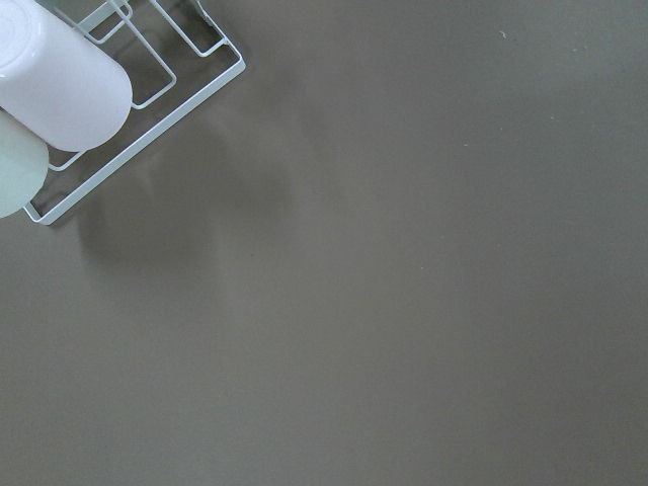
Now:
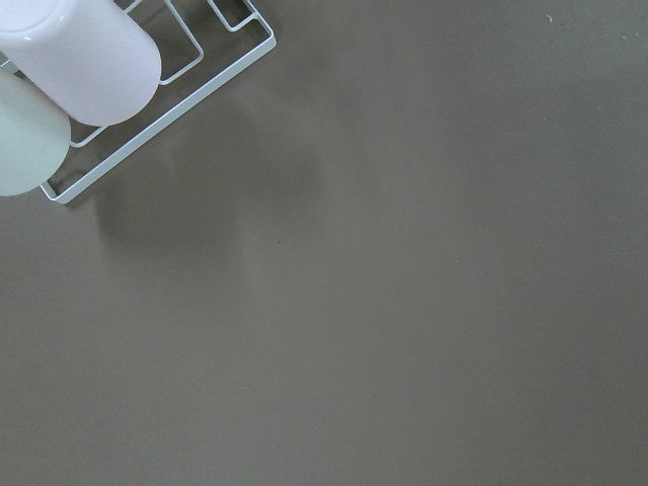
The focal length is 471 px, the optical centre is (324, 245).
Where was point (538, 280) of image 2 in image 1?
[499, 283]
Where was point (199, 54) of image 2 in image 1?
[172, 79]
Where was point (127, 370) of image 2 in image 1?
[110, 382]
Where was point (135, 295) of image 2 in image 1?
[116, 309]
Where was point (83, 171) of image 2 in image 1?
[65, 193]
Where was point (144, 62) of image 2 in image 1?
[114, 91]
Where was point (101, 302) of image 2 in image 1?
[84, 317]
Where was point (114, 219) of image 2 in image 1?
[95, 237]
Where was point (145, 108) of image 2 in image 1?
[120, 132]
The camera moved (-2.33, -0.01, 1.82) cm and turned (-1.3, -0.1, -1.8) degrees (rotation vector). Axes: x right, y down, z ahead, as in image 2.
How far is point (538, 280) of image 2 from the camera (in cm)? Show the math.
Same point in image 1: (499, 283)
Lens distortion: small
With the camera's turn undone = (499, 283) rotated by (1.3, 0.1, 1.8) degrees = (499, 278)
Disparity in x = 499 − 538 = -39 px
Pixels from centre = 499 − 324 = 175 px
Depth = (focal length × move right − pixels from centre × move ahead) / disparity = (471 × (-2.33) − 175 × 1.82) / (-39) = (-1097.43 − 318.5) / (-39) = -1415.93 / (-39) = 36.3 cm
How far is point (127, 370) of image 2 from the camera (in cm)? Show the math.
Same point in image 1: (110, 382)
Lens distortion: small
With the camera's turn undone = (110, 382) rotated by (1.3, 0.1, 1.8) degrees = (108, 364)
Disparity in x = 108 − 127 = -19 px
Pixels from centre = 108 − 324 = -216 px
Depth = (focal length × move right − pixels from centre × move ahead) / disparity = (471 × (-2.33) − (-216) × 1.82) / (-19) = (-1097.43 − (-393.12)) / (-19) = -704.31 / (-19) = 37.1 cm
